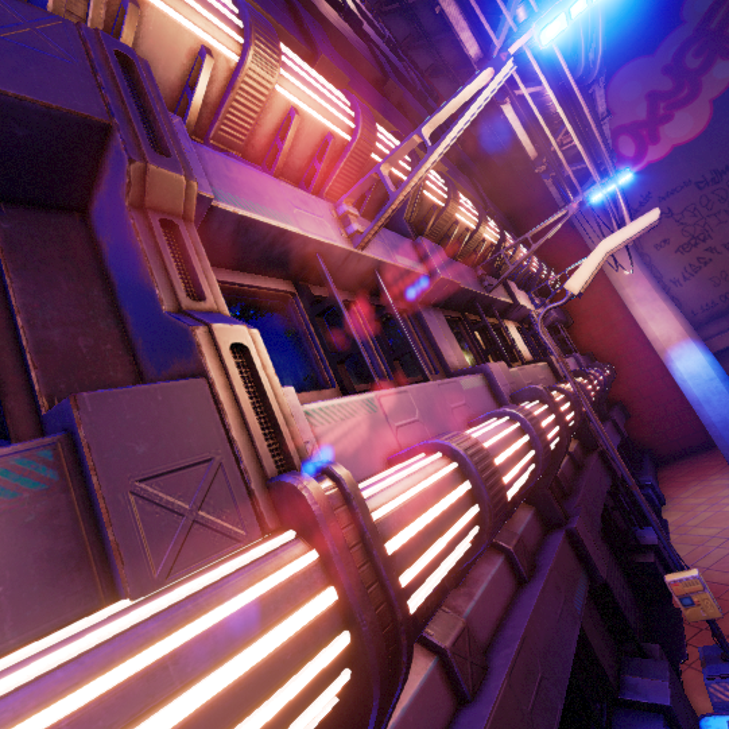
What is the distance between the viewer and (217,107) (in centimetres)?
429

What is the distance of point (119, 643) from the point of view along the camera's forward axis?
4.07 ft

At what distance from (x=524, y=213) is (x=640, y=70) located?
6.53 meters

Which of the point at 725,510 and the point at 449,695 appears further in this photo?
the point at 725,510

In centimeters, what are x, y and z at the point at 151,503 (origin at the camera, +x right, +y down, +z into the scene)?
(-77, 50, 159)

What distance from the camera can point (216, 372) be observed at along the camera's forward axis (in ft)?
6.58

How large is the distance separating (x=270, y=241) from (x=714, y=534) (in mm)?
12373

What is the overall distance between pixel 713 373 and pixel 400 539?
14.1 meters

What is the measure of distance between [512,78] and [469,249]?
3.63 metres

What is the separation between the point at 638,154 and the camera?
16.2 metres

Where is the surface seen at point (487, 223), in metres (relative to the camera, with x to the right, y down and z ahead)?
(2.89, -3.32, 10.03)

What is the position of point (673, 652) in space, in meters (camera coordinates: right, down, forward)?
(5.13, 4.79, 7.06)

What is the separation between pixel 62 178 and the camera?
2380mm

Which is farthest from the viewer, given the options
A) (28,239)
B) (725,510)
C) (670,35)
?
(670,35)

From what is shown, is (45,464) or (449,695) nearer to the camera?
(45,464)

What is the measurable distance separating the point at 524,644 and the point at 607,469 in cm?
742

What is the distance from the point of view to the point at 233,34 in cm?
395

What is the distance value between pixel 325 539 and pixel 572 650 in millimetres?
3917

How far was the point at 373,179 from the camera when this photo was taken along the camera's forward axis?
4.85m

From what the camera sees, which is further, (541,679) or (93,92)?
(541,679)

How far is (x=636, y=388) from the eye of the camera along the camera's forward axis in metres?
18.3

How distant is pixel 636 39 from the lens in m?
16.1

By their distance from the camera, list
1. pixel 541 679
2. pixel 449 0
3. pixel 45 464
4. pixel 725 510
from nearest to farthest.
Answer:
1. pixel 45 464
2. pixel 541 679
3. pixel 449 0
4. pixel 725 510
